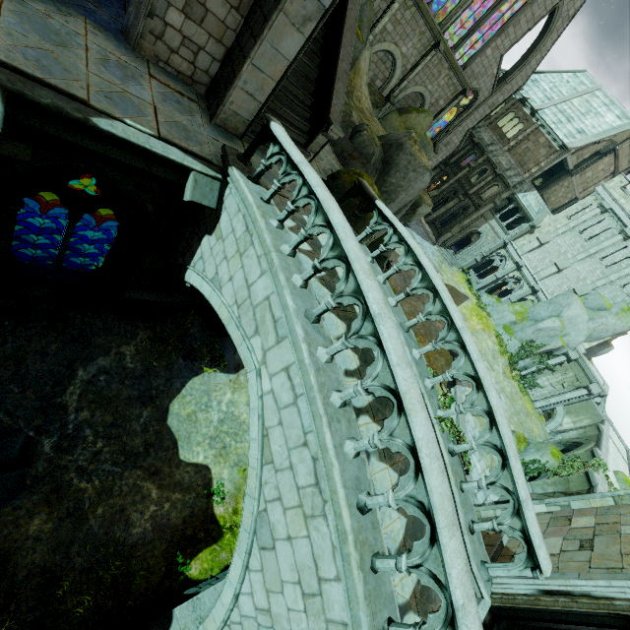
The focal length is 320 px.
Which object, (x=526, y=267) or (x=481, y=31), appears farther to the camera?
(x=526, y=267)

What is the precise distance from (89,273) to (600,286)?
41.2 m

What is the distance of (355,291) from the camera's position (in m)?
4.46

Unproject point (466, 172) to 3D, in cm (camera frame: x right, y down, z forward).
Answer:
(1773, -1669, 3697)

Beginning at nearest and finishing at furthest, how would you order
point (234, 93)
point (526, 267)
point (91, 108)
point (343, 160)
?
point (91, 108) → point (234, 93) → point (343, 160) → point (526, 267)

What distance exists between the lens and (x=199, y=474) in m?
9.27

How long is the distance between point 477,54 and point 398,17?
28.0 ft

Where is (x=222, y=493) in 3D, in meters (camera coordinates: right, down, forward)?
(-2.72, 5.28, 9.30)

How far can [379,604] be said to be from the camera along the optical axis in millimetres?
3779

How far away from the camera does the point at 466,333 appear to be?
6.22m

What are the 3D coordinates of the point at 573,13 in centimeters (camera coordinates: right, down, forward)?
(1984, -2317, 2419)

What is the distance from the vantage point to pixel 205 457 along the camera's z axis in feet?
31.7

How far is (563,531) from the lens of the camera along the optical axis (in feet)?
22.6

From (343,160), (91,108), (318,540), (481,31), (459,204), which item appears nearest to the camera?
(318,540)

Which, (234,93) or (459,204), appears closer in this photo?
(234,93)

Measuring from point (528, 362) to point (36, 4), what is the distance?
40235 millimetres

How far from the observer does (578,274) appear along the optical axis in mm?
32344

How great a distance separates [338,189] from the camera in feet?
32.7

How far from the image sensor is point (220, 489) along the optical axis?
9.29 m

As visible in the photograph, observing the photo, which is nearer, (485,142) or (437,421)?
(437,421)

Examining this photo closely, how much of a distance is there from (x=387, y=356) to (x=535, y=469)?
75.2 feet

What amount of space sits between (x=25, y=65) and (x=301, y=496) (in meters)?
7.33

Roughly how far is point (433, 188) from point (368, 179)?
1483 inches
